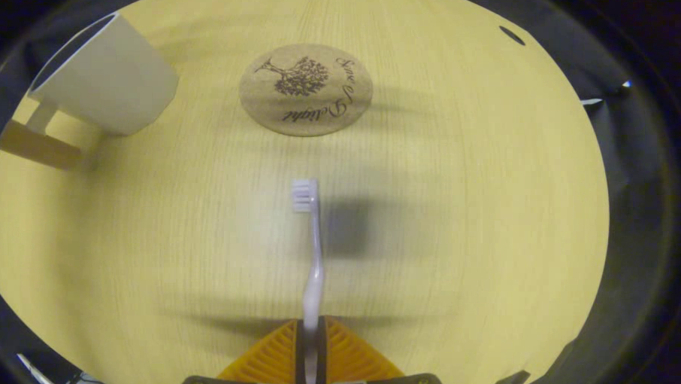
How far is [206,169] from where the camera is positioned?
0.148m

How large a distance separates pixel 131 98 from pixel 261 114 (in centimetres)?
9.5

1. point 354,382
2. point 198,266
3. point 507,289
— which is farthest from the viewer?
point 507,289

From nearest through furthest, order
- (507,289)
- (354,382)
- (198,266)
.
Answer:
(354,382) < (198,266) < (507,289)

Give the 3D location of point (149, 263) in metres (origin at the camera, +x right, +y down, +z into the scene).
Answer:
(-0.133, 0.051, 0.128)

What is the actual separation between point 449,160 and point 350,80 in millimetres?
97

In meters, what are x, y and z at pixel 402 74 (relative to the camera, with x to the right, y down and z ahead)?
(0.055, -0.113, 0.183)

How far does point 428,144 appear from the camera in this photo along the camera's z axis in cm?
16.9

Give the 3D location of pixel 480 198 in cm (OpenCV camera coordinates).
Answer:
(10.5, 0.0, 16.5)

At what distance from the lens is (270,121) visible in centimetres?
15.9

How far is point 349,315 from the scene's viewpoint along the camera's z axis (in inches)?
5.42

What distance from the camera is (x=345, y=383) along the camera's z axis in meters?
0.061

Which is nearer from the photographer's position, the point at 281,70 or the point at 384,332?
the point at 384,332

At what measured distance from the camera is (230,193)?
146 millimetres

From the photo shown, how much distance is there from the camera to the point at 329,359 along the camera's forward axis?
0.084 metres

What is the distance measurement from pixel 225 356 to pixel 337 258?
0.114 metres

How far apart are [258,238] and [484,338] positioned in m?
0.199

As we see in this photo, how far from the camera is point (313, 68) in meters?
0.175

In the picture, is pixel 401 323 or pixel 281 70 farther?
pixel 281 70

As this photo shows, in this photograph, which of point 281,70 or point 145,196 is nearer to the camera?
point 145,196

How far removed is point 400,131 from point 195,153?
143 mm

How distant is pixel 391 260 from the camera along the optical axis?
0.485ft

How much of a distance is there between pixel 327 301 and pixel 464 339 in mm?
119
